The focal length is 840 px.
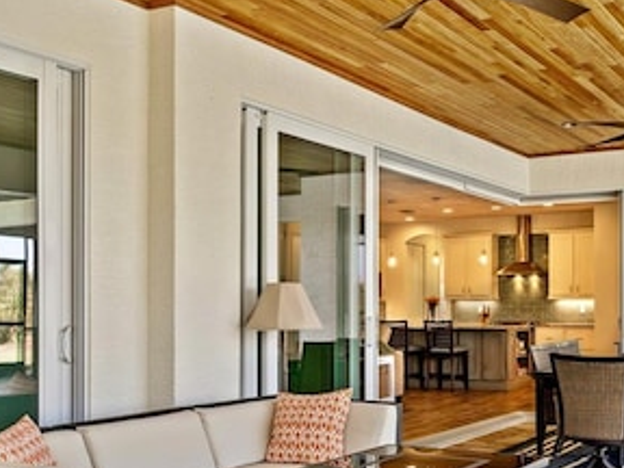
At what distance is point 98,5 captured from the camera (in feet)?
15.3

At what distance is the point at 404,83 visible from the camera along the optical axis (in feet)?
20.5

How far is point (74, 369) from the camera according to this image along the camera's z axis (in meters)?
4.46

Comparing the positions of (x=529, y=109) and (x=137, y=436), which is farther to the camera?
(x=529, y=109)

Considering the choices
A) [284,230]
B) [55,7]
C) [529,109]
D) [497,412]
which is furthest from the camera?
[497,412]

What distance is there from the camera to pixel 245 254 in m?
5.16

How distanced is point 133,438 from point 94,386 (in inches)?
32.8

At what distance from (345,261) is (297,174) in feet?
2.66

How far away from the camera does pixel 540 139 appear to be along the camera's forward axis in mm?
8068

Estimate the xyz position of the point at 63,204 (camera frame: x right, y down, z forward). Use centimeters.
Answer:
(-125, -14, 454)

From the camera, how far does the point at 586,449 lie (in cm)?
646

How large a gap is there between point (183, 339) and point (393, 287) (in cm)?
997

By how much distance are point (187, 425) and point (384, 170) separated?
11.0 feet

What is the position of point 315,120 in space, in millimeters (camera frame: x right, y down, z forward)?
(36, -756, 5780)

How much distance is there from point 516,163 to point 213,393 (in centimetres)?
507

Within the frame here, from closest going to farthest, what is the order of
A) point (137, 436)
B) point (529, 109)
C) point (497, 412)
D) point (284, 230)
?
1. point (137, 436)
2. point (284, 230)
3. point (529, 109)
4. point (497, 412)

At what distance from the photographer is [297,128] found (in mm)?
5670

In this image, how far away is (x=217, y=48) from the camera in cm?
504

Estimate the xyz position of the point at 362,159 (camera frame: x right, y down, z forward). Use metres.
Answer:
(0.39, -0.55, 6.37)

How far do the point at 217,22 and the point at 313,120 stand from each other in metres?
1.01

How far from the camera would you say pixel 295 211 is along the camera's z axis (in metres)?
5.66

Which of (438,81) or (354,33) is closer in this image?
(354,33)

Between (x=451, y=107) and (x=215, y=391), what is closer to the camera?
(x=215, y=391)
